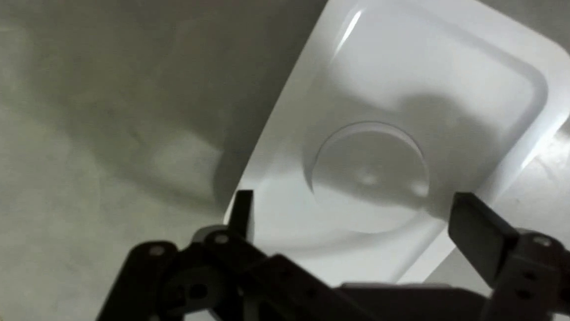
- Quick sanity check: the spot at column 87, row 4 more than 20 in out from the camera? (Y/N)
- N
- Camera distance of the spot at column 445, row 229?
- about 0.21 m
